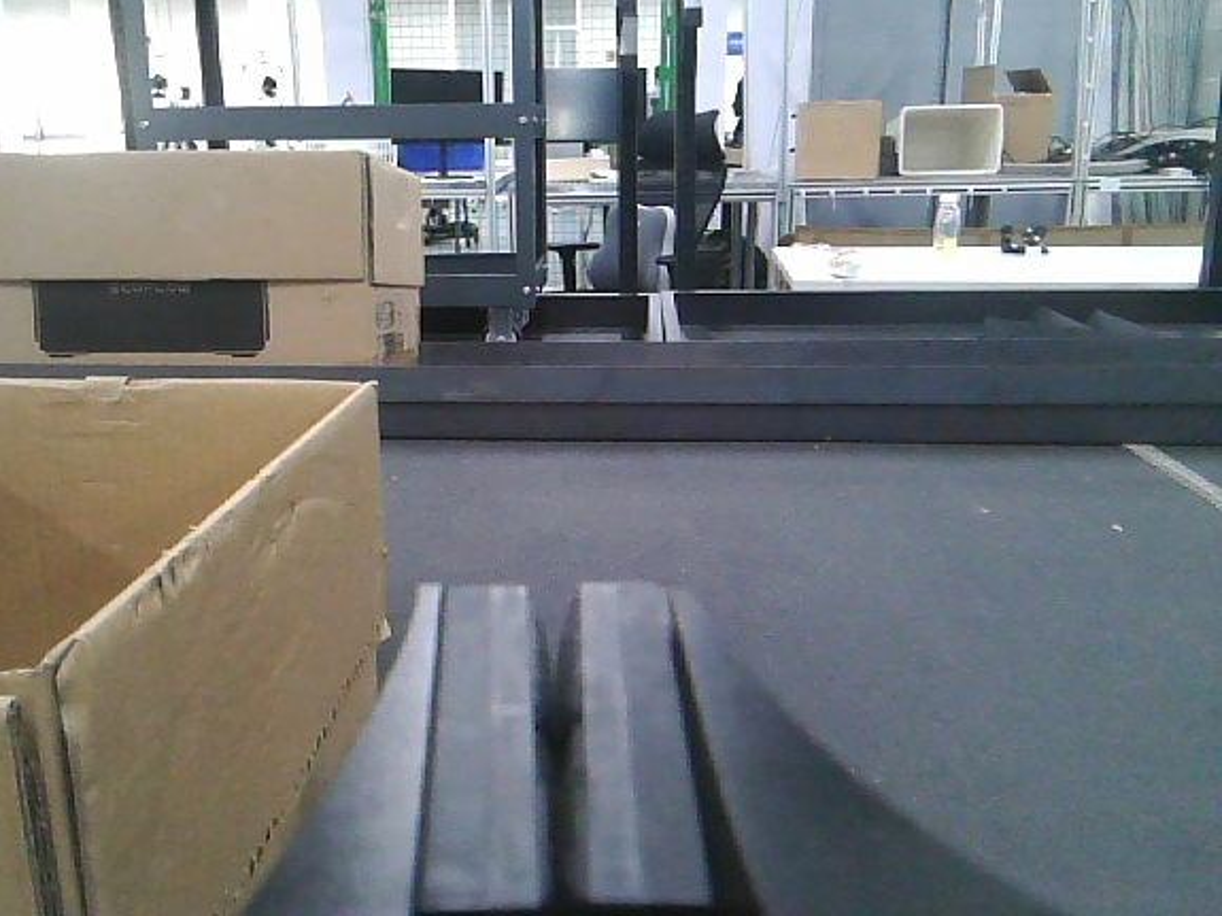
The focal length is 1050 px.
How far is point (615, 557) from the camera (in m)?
0.781
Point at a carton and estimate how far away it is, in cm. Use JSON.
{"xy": [143, 256], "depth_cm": 111.8}
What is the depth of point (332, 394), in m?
0.549
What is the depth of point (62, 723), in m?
0.266
